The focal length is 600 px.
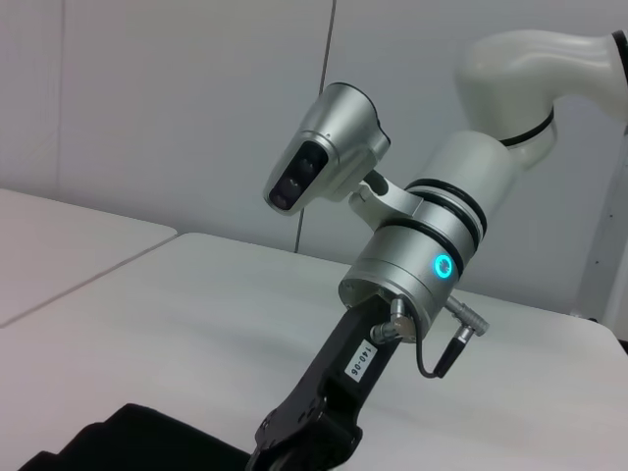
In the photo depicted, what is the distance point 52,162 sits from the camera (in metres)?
0.904

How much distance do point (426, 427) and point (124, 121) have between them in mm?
619

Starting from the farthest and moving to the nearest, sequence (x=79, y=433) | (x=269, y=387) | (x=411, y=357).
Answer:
(x=411, y=357) > (x=269, y=387) > (x=79, y=433)

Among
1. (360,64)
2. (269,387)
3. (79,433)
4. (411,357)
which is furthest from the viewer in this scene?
(360,64)

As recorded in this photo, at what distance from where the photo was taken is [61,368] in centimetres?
47.6

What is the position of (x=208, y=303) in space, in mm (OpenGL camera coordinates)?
(-105, -69, -635)

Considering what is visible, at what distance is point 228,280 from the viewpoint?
0.708 m

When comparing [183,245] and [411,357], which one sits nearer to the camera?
[411,357]

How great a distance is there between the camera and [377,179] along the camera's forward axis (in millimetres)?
408

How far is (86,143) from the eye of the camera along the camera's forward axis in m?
0.887

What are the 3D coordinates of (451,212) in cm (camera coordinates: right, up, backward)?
(9.5, 1.8, -39.6)

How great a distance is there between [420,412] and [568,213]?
1.345 ft

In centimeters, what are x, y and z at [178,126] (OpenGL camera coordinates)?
(-18.4, 16.1, -85.4)

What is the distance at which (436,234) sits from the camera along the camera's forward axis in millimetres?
384

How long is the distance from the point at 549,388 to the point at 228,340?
0.307 meters

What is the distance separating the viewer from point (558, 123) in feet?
2.457

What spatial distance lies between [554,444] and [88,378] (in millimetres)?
370

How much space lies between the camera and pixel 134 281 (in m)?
0.662

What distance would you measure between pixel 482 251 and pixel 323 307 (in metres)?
0.261

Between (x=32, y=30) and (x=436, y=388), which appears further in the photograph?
(x=32, y=30)

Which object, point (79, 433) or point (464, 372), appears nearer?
point (79, 433)

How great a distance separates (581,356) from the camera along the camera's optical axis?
2.132 ft

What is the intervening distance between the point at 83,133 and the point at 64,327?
431 mm
